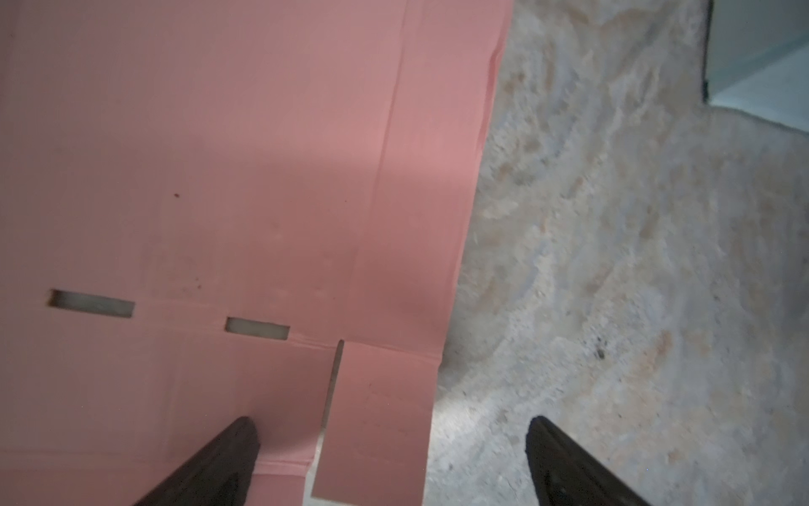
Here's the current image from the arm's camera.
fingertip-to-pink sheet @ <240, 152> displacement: Left: 4.9 centimetres, up: 7.8 centimetres, forward: 4.1 centimetres
